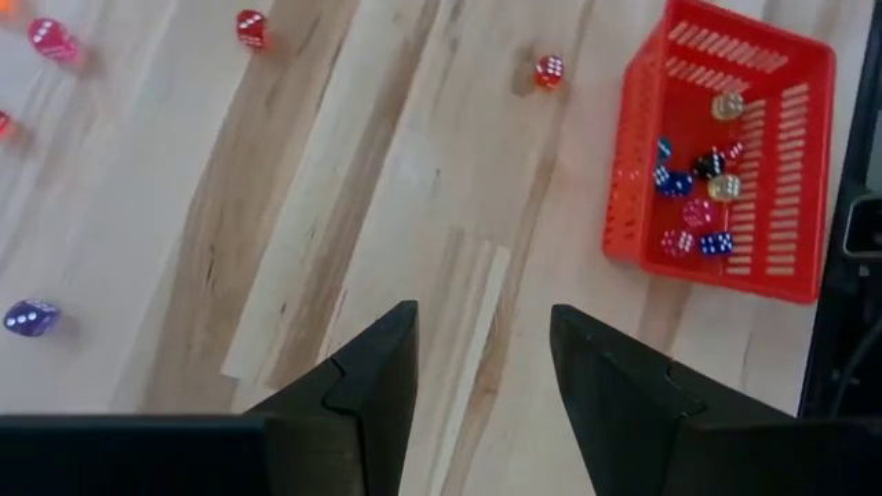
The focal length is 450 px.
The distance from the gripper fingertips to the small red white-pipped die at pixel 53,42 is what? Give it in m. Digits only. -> 0.260
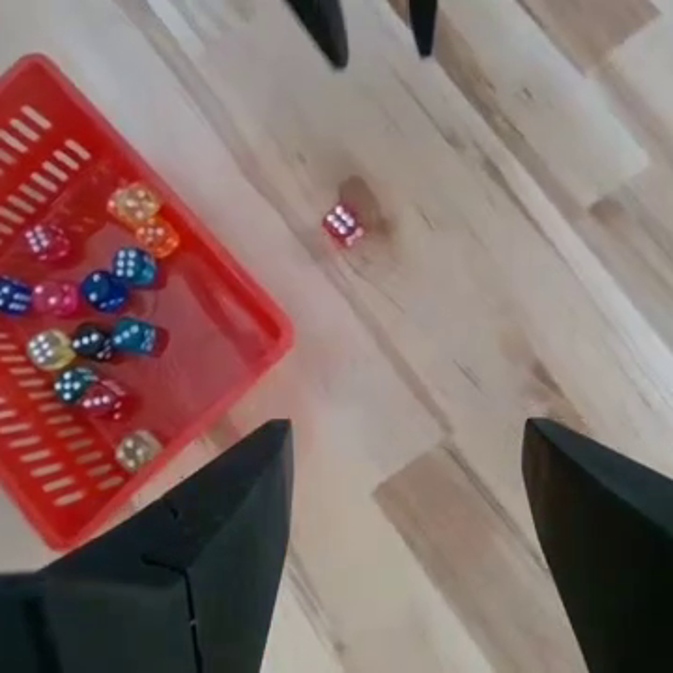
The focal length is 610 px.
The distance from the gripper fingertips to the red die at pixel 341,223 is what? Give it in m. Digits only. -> 0.158
